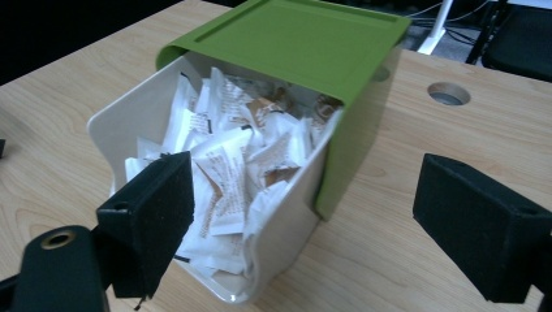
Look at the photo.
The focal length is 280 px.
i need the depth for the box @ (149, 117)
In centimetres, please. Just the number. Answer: 20.9
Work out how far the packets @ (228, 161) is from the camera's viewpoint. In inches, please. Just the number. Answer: 7.1
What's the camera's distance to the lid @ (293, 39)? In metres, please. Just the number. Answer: 0.206
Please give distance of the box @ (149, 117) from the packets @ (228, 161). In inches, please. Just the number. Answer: 3.0
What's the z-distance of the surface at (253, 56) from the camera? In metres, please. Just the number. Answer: 0.189
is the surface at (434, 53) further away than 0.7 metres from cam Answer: yes
